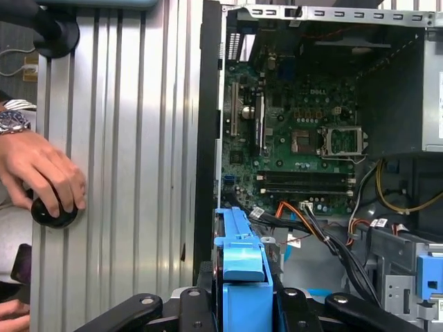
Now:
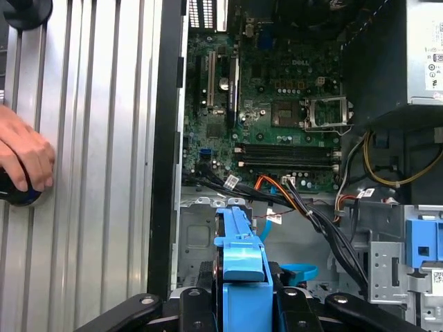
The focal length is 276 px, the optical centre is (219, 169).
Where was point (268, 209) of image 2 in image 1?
[289, 235]
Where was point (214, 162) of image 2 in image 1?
[238, 188]
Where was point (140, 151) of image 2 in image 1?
[166, 175]
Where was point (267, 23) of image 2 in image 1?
[288, 56]
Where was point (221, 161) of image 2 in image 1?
[244, 186]
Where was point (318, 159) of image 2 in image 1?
[333, 184]
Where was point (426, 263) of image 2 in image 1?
[434, 295]
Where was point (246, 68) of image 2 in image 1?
[267, 97]
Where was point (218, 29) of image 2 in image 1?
[240, 59]
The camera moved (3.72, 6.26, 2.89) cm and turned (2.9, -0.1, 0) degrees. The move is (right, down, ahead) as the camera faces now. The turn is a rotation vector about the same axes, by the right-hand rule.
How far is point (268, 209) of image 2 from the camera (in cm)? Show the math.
Match in image 1: (289, 235)
Lens distortion: small
Without the rotation = (289, 235) rotated by (-2.9, 0.1, 0) degrees = (290, 250)
Disparity in y = 250 - 209 = 41 px
Pixels from centre = 250 - 169 = 81 px
Depth = (focal length * move down - pixels from centre * move ahead) / disparity = (276 * 6.26 - 81 * 2.89) / 41 = (1727.76 - 234.09) / 41 = 1493.67 / 41 = 36.4 cm
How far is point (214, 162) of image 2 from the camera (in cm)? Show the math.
Match in image 1: (238, 188)
Lens distortion: small
Without the rotation = (238, 188) rotated by (-2.9, 0.1, 0) degrees = (239, 202)
Disparity in y = 202 - 162 = 40 px
Pixels from centre = 202 - 169 = 33 px
Depth = (focal length * move down - pixels from centre * move ahead) / disparity = (276 * 6.26 - 33 * 2.89) / 40 = (1727.76 - 95.37) / 40 = 1632.39 / 40 = 40.8 cm
